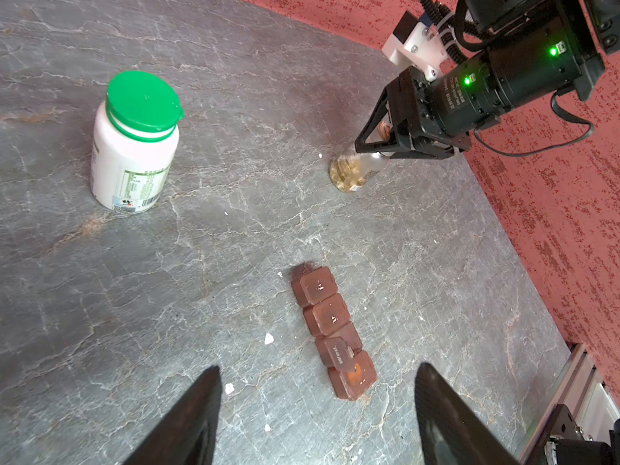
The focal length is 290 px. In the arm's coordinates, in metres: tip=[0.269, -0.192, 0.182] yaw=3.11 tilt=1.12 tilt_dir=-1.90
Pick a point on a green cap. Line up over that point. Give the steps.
Green cap: pixel (141, 103)
Going straight down, the gripper lands at: (193, 403)
Offset right in the picture ≈ -0.086 m
Offset up in the picture ≈ 0.141 m
Picture right, in the arm's axes = (cos(yaw), sin(yaw)) = (cos(3.11), sin(3.11)) = (-1.000, 0.032)
Picture up, in the arm's axes = (-sin(yaw), cos(yaw)) = (-0.032, -1.000)
Move = offset right * picture right + offset up * picture up = -0.086 * (-1.000, 0.032) + 0.141 * (-0.032, -1.000) = (0.081, -0.144) m
Target = tip + move = (0.269, -0.192) + (0.081, -0.144) = (0.350, -0.336) m
Length of the move = sqrt(0.081^2 + (-0.144)^2) = 0.165 m
Lined up before moving (within 0.02 m)? 0.165 >= 0.02, so no
